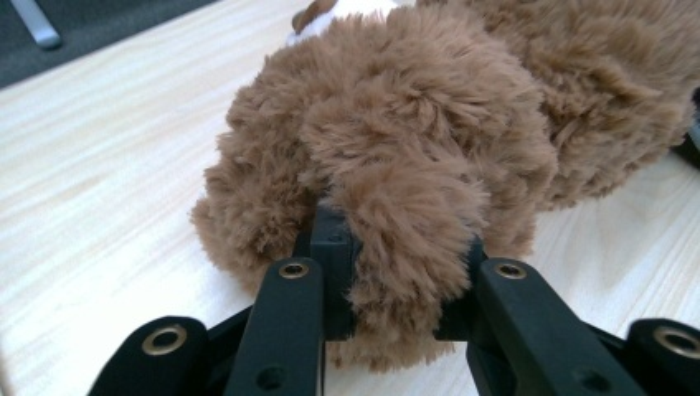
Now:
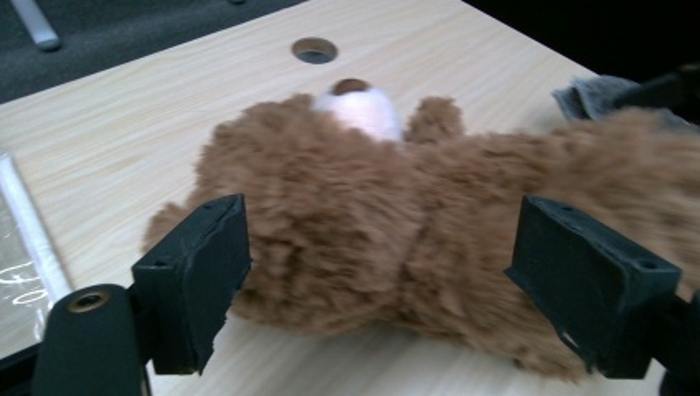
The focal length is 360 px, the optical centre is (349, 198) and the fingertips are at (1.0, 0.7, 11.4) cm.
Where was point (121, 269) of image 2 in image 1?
[72, 340]
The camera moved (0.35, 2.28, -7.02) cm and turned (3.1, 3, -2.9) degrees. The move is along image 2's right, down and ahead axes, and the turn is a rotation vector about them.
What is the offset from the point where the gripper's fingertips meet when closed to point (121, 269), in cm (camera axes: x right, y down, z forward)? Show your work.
Same point in image 1: (72, 340)
Lens distortion: small
Without the rotation = (72, 340) rotated by (-3.1, -3, 2.9) degrees = (26, 354)
Parallax in x = 26 - 121 = -95 px
Pixels from centre = 26 - 349 = -323 px
Depth = (focal length * move right - pixels from centre * move ahead) / parallax = (360 * 0.35 - (-323) * (-7.02)) / (-95) = (126 - 2267.46) / (-95) = -2141.46 / (-95) = 22.5 cm
Right of the camera ≈ -14.4 cm
Down from the camera ≈ 4.5 cm
Offset = (right, down, depth) - fingertips = (-14.4, 4.5, 22.5) - (1.0, 0.7, 11.4) = (-15.4, 3.8, 11.1) cm
Between the fingers? no
